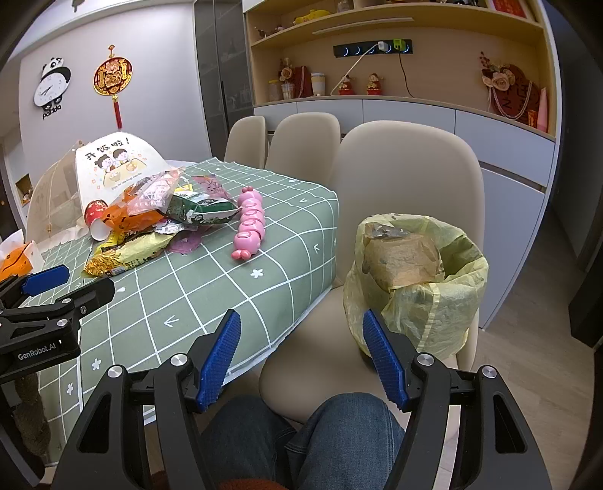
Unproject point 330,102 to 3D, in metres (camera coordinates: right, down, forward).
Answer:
(0.140, -0.703, 1.003)

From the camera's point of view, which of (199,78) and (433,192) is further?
(199,78)

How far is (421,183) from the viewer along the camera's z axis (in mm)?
500

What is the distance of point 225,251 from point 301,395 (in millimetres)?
351

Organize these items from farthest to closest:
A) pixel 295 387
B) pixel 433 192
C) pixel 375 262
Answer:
pixel 433 192
pixel 295 387
pixel 375 262

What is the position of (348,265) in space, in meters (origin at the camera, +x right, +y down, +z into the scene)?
(0.128, 0.055, 0.639)

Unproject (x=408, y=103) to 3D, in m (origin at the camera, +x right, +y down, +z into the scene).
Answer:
(0.428, -0.573, 0.747)

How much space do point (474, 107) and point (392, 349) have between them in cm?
121.0

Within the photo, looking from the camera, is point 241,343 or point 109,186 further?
point 109,186

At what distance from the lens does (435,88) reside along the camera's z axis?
2.665 feet

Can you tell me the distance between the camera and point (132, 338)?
167 mm

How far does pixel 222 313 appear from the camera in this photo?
19.4 cm

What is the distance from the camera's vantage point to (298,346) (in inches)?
20.16

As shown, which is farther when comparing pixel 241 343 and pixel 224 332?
pixel 241 343

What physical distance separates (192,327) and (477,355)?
1201 mm

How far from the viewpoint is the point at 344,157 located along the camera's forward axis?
56.0cm

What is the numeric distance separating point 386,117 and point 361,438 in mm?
1058

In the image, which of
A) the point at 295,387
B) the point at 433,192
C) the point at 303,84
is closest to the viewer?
the point at 295,387

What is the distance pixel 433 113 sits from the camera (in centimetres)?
69.7

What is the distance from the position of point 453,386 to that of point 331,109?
1.20 m

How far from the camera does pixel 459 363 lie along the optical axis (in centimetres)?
40.5

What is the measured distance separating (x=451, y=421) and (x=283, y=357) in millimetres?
412

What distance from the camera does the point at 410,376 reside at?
67 millimetres
